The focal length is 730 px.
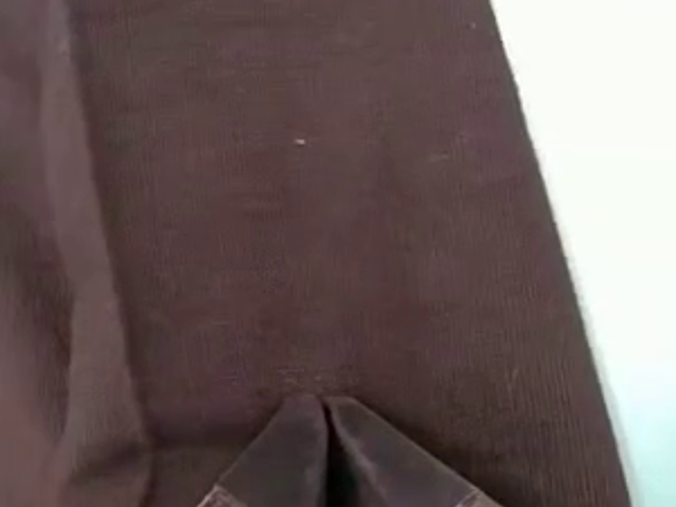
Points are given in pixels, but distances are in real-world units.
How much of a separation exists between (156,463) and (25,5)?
108 millimetres

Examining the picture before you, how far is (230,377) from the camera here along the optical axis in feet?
0.413

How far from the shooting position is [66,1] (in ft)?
0.506

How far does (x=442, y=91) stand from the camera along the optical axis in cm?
13.9

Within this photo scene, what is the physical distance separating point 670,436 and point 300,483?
6.3 centimetres

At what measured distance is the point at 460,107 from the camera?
0.451 ft

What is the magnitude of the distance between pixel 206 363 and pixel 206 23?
0.230ft

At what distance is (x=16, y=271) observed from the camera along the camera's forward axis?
14.3cm

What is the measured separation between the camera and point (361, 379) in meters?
0.123

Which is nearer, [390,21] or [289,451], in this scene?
[289,451]

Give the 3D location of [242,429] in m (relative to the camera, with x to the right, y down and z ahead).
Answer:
(-0.017, 0.030, 0.123)

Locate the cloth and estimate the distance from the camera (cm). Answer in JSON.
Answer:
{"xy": [206, 190], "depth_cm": 13.8}

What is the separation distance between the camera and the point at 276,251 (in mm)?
132

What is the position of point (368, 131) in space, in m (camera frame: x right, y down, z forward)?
(0.005, -0.022, 0.138)

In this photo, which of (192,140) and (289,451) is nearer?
(289,451)

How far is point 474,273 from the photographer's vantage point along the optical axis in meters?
0.125
